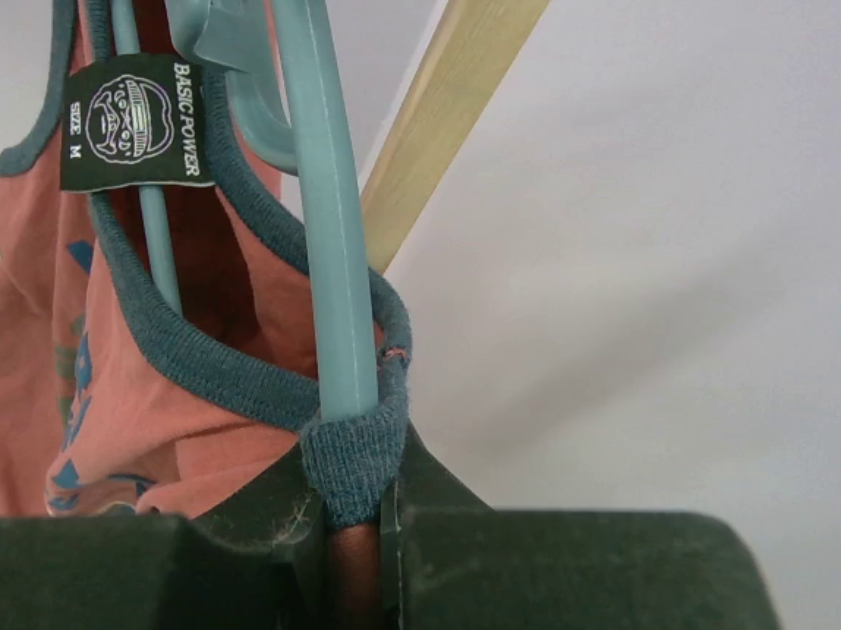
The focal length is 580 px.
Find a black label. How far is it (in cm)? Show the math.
Pixel: (135, 116)
Edges: (63, 125), (202, 118)
Span in the image = √((202 − 63)² + (125 − 118)²) = 139 px
Real span ≈ 3.9 cm
Depth = focal length × real span ÷ span in the image = 580 × 3.9 ÷ 139 = 16.3 cm
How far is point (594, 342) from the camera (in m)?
0.339
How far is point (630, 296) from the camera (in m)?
0.319
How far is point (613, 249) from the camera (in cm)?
32.7
